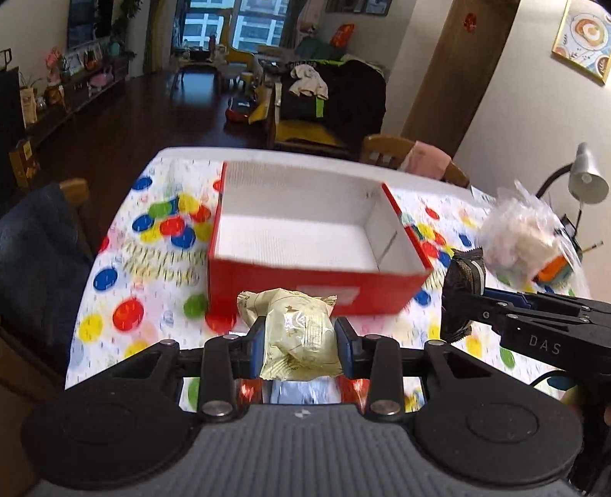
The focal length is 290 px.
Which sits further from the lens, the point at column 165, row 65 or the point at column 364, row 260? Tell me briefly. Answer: The point at column 165, row 65 is more distant.
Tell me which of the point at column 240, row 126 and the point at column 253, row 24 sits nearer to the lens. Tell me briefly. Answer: The closer one is the point at column 240, row 126.
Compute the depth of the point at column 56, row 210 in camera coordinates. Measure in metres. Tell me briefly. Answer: I'd estimate 0.40m.
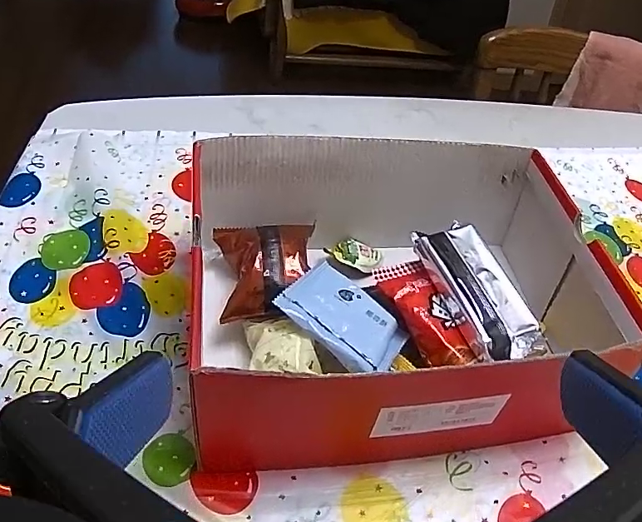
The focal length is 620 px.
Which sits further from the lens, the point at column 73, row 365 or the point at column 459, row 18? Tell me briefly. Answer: The point at column 459, row 18 is more distant.
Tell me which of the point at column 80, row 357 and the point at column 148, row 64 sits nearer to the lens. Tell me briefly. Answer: The closer one is the point at column 80, row 357.
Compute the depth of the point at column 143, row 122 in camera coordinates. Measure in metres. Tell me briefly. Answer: I'd estimate 0.64m.
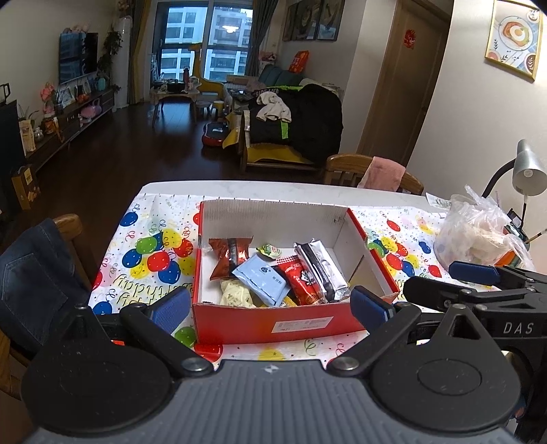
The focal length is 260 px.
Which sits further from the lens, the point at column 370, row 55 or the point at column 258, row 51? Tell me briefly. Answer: The point at column 258, row 51 is more distant.
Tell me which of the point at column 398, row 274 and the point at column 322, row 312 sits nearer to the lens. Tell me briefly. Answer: The closer one is the point at column 322, row 312.
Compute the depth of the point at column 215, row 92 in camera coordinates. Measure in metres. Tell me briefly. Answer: I'd estimate 4.08m.
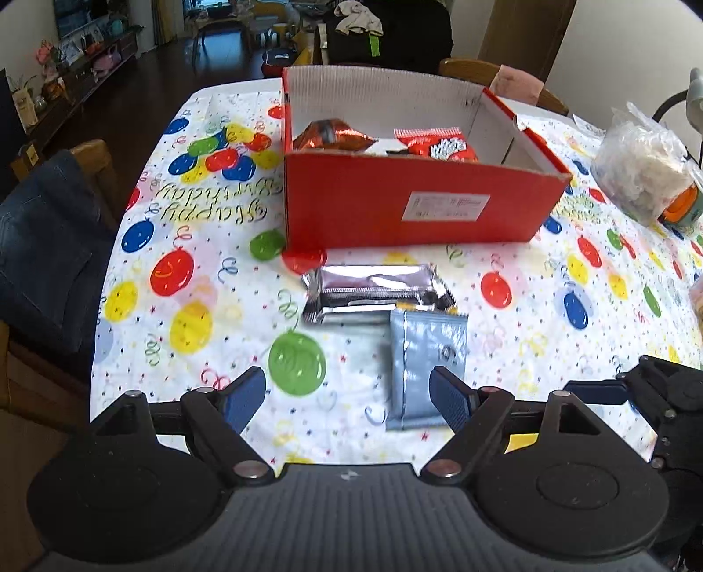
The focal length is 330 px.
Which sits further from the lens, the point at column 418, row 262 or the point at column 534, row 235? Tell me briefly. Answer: The point at column 534, row 235 is more distant.
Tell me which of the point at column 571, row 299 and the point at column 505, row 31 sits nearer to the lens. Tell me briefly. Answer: The closer one is the point at column 571, row 299.
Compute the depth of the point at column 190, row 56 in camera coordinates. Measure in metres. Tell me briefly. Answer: I'd estimate 2.54m.
